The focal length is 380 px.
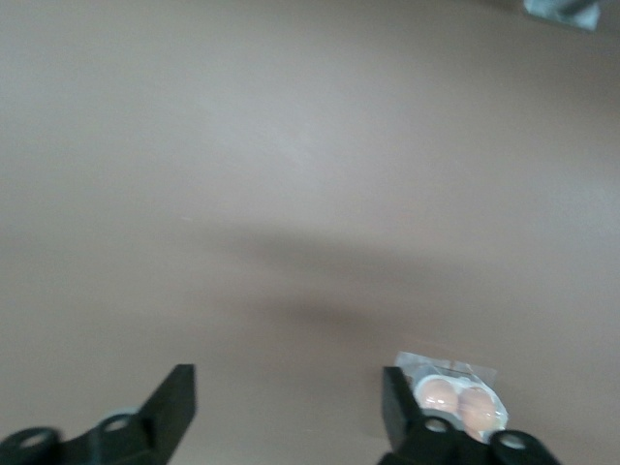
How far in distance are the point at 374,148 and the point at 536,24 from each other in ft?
0.75

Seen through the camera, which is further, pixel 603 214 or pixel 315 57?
pixel 603 214

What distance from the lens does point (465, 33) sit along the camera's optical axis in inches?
16.62

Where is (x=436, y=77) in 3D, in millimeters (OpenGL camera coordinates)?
(141, 183, -428)

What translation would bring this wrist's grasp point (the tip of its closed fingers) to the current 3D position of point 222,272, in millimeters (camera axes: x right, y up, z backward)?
(-99, 19, -289)

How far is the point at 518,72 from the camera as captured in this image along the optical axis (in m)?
0.43

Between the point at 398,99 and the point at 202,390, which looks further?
the point at 202,390

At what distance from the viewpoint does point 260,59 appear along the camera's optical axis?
420 mm

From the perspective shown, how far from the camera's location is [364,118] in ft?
1.42

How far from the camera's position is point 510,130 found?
1.441ft

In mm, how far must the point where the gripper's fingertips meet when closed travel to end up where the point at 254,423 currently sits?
371

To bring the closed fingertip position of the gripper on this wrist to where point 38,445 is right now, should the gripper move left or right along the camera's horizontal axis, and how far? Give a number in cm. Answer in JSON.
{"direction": "left", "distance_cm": 6.1}

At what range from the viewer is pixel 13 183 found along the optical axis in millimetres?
432

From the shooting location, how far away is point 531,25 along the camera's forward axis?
1.388 ft

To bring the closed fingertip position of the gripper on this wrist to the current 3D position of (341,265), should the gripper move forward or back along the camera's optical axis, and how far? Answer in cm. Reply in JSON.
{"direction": "forward", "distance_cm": 29.2}

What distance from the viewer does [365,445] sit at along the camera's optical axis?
0.49 meters

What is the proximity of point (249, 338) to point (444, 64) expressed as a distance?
398 mm

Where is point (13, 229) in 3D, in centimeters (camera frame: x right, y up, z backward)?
(-35.4, 0.9, -44.0)

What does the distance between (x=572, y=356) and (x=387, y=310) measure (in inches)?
9.91

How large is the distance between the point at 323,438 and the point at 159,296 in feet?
0.91

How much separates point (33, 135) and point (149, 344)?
0.914 feet

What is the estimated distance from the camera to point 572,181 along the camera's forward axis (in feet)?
1.48

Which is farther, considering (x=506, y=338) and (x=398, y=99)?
(x=506, y=338)

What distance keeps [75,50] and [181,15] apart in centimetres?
12.5

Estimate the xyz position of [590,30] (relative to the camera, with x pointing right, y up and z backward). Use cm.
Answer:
(31.6, 23.5, -42.5)
